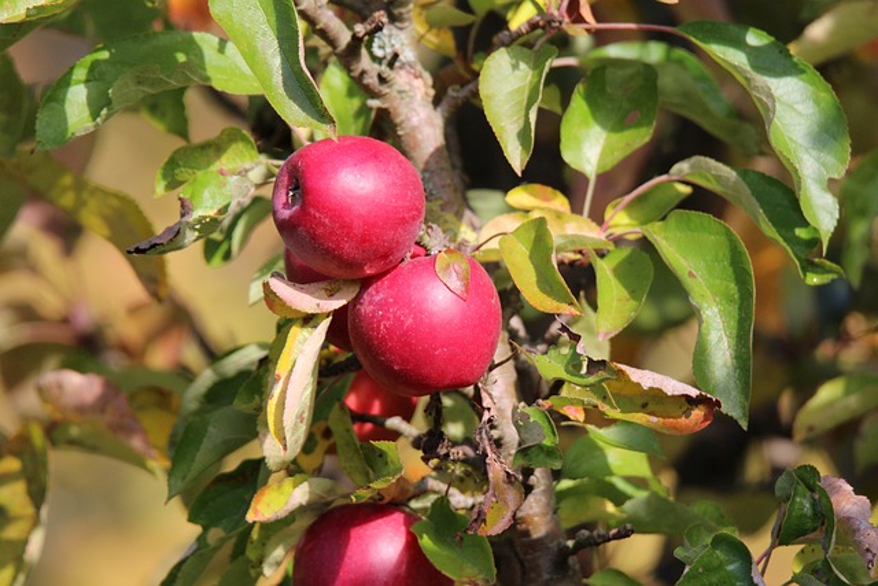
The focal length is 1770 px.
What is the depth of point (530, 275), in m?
0.785
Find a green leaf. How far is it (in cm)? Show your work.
Pixel: (786, 110)
Opposite edges: (726, 22), (836, 223)
Size in pixels = √((836 - 726)² + (223 - 22)²) = 229 px
Actual size ≈ 10.8 cm
Depth = focal length · actual size / size in pixels = 1770 · 10.8 / 229 = 83.5 cm
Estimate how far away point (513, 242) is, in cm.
78.8
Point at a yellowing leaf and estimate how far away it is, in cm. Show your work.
Pixel: (646, 400)
Opposite edges: (565, 386), (712, 415)
Size in pixels = √((712 - 565)² + (415 - 386)²) = 150 px
Actual size ≈ 6.6 cm
Depth = focal length · actual size / size in pixels = 1770 · 6.6 / 150 = 77.9 cm
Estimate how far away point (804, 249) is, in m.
0.845
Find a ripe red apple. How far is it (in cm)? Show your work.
Pixel: (349, 206)
Opposite edges: (272, 196), (423, 216)
Size in pixels = √((423 - 272)² + (216 - 196)²) = 152 px
Actual size ≈ 6.5 cm
Depth = focal length · actual size / size in pixels = 1770 · 6.5 / 152 = 75.7 cm
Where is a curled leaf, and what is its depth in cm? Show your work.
Pixel: (306, 295)
Opposite edges: (265, 297), (356, 294)
Size in pixels = √((356 - 265)² + (297 - 294)²) = 91 px
Actual size ≈ 3.9 cm
Depth = focal length · actual size / size in pixels = 1770 · 3.9 / 91 = 75.9 cm
